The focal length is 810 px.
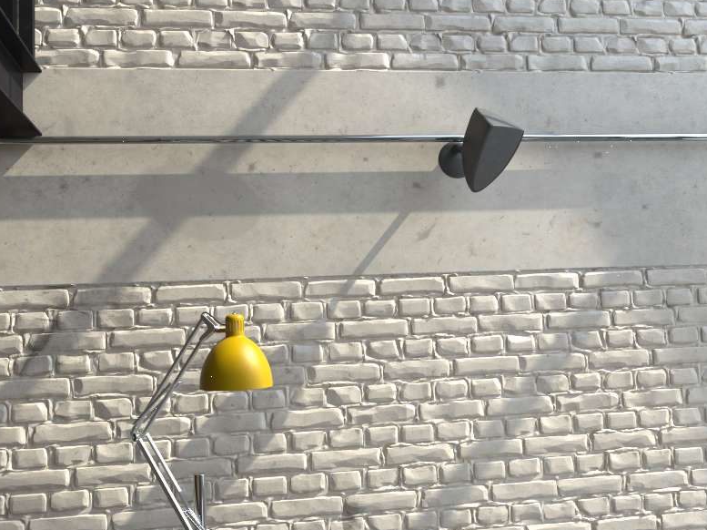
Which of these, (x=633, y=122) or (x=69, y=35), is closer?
(x=69, y=35)

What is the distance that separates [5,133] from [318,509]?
1720mm

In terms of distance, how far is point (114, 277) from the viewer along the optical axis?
2.82m

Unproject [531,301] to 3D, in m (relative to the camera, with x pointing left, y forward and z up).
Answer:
(-0.68, 3.11, -0.14)

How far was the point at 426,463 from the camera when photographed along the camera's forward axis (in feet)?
9.85

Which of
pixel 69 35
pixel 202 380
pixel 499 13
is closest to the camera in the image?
pixel 202 380

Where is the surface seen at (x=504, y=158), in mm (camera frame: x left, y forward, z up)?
(-538, 2877, 379)

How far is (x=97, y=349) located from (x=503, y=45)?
6.28 feet

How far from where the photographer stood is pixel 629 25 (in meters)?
3.26

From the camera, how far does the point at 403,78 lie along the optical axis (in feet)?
10.1

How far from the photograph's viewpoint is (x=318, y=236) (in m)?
2.97

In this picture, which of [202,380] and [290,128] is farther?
[290,128]

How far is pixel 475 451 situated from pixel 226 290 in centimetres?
110

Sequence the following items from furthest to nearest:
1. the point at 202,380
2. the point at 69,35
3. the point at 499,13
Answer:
the point at 499,13, the point at 69,35, the point at 202,380

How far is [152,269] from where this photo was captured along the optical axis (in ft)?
9.36

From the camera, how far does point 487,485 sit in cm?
304

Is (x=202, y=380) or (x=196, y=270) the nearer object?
(x=202, y=380)

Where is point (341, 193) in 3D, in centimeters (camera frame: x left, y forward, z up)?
(4, 300, 27)

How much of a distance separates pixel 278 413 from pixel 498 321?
2.93ft

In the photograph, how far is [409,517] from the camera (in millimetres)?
2975

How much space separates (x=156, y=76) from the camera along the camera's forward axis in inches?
114

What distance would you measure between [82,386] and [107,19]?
51.9 inches

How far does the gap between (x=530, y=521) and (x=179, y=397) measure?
1376 mm
